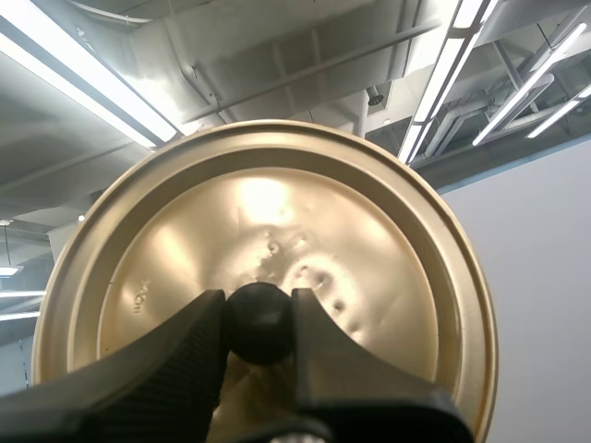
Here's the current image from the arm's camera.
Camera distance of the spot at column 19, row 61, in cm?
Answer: 145.2 cm
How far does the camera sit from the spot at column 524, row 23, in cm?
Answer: 270.5 cm
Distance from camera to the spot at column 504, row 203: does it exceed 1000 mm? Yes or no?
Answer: no
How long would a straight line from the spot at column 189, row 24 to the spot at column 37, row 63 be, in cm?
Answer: 81.7 cm
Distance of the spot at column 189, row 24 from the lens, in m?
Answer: 1.977 m
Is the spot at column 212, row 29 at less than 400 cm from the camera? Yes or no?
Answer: yes
